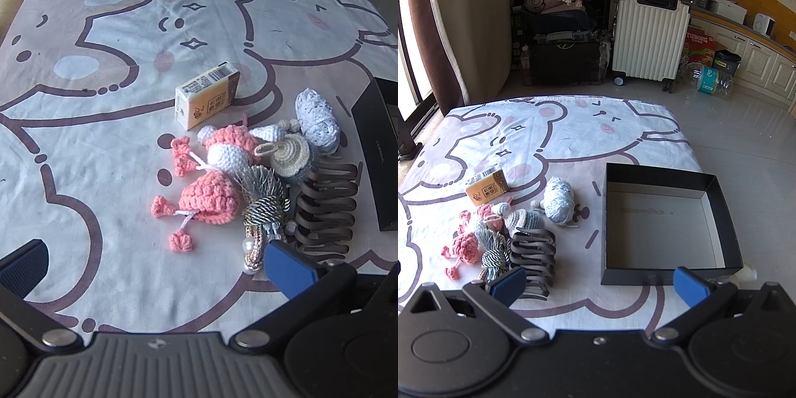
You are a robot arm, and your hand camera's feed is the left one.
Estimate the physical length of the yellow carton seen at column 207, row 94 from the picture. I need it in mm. 83 mm
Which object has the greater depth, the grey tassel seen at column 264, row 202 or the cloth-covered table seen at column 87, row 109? The cloth-covered table
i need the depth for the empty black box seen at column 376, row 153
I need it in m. 0.324 m
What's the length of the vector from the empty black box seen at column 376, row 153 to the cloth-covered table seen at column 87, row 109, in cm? 35.3 cm
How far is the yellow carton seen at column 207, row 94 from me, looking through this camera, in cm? 32.9 cm
